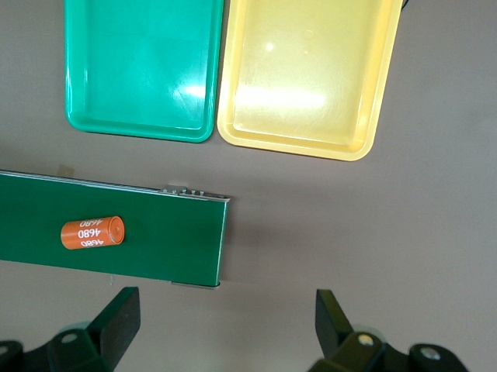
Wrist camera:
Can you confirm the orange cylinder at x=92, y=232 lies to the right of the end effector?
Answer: No
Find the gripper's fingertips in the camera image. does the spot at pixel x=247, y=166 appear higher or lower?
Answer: In the camera image, the spot at pixel x=247, y=166 appears higher than the gripper's fingertips.
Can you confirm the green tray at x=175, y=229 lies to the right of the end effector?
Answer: No
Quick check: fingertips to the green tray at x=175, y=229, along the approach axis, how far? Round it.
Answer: I'd say 33 cm.
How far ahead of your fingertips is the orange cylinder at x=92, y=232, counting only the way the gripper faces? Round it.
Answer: 30 cm or so.
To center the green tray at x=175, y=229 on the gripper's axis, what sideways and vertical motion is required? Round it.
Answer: You'd move 11 cm left and 5 cm down.
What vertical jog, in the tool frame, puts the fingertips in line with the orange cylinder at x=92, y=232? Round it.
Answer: The gripper should go 5 cm down.
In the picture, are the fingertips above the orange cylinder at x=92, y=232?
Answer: No.
